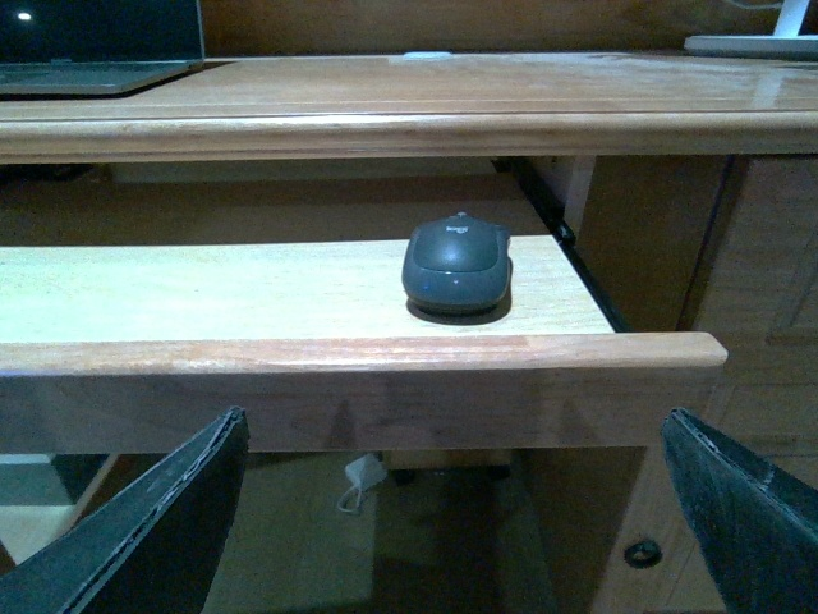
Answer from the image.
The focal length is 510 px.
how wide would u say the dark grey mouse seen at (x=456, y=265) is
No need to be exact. Close to 57 mm.
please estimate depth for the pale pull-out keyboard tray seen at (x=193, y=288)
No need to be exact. About 301 mm.
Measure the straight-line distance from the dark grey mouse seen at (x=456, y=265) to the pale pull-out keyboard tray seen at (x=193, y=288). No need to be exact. Estimated: 159 mm.
